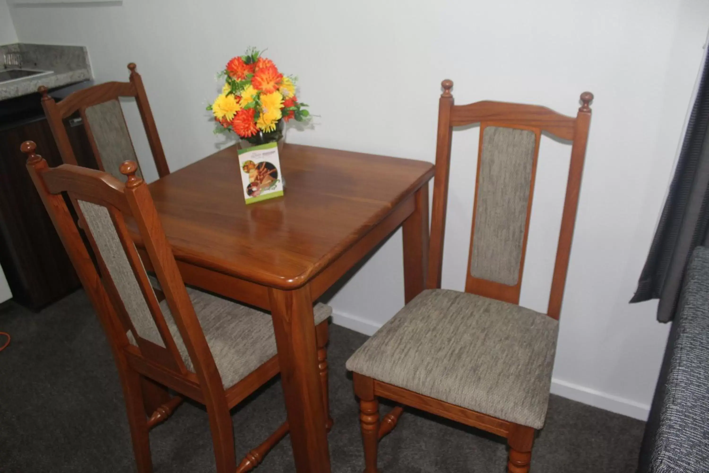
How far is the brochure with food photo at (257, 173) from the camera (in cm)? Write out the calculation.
Opposite edges: (256, 145), (265, 199)
Real span ≈ 15.4 cm
Span in pixels = √((265 − 256)² + (199 − 145)²) = 55 px
Focal length ≈ 560 px
Distance from the camera = focal length × real span / span in pixels = 560 × 15.4 / 55 = 156.8 cm
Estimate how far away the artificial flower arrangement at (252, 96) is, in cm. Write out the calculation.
Opposite edges: (213, 119), (294, 77)
Real span ≈ 24.1 cm
Span in pixels = √((294 − 213)² + (119 − 77)²) = 91 px
Distance from the camera = focal length × real span / span in pixels = 560 × 24.1 / 91 = 148.3 cm
